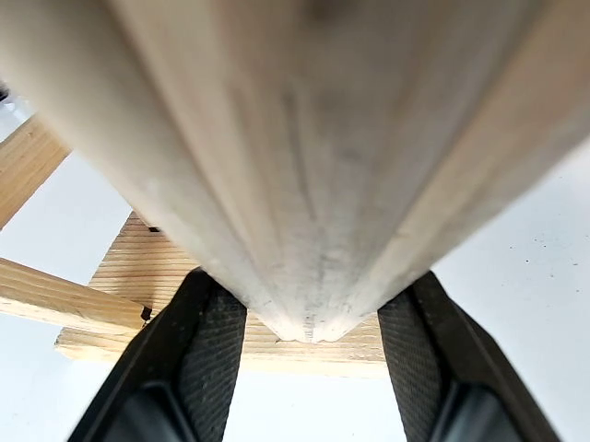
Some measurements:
Prompt: Taking the surface at (301,415) as the closer one, how much farther is the surface at (132,233) in centimetres?
Response: 5.8

Prompt: Distance, the surface at (239,331) to the surface at (162,288) in centimetres?
Response: 13.6

Prompt: Depth to the surface at (162,288), please. Report lengths in centimetres.
Response: 19.2

Prompt: Of the surface at (239,331) and the surface at (21,152), which is a longer way from the camera?
Response: surface at (21,152)

Prompt: Find the real distance, not the image one, between the surface at (132,233) and the surface at (21,152). Report lengths in centimetres.
Response: 8.8

Prompt: Any idea how far the surface at (301,415) is from the surface at (33,136) in centimetres?
Response: 22.1

Prompt: Distance of the surface at (33,136) from the lens in centimetres?
Response: 15.4

Prompt: Please tell me the depth of the surface at (153,145) as seen from the camera. Report lengths in centimetres.
Response: 3.9

